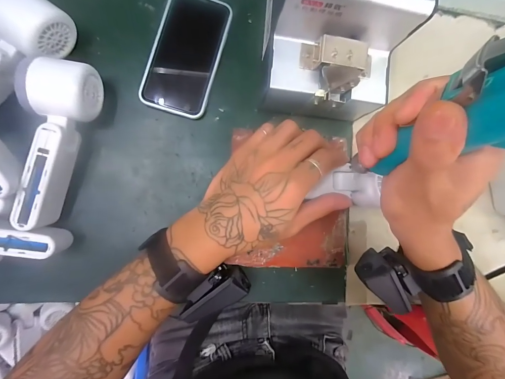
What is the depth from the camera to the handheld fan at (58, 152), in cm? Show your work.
Opposite edges: (54, 58), (47, 226)
Physical size across the line of sight: about 16.8 cm
Size in the image = sqrt((54 - 47)^2 + (226 - 58)^2) = 168 px
Focal length: about 280 px
Distance = focal length * physical size / size in the image = 280 * 16.8 / 168 = 28.0 cm
